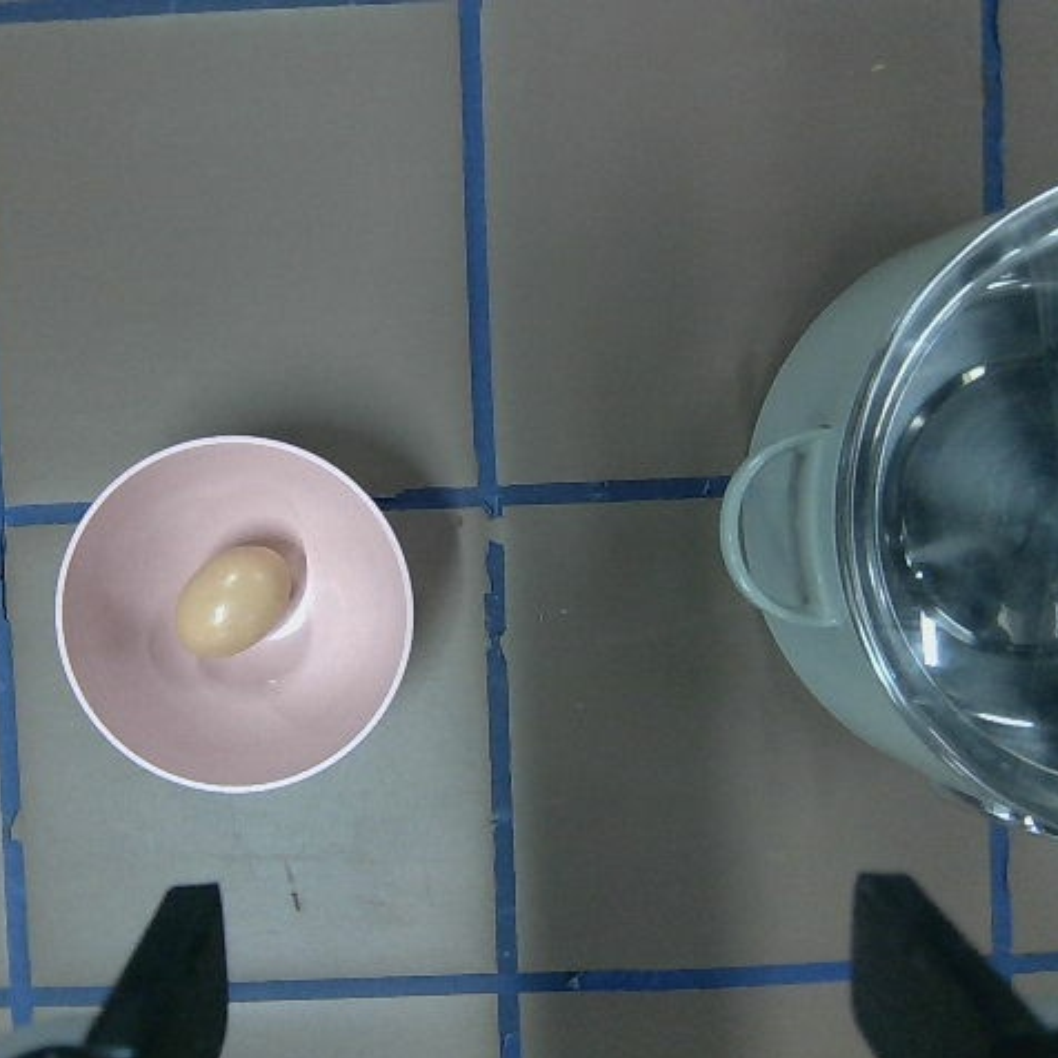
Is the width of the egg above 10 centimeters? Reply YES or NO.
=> NO
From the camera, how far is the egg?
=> 45.5 centimeters.
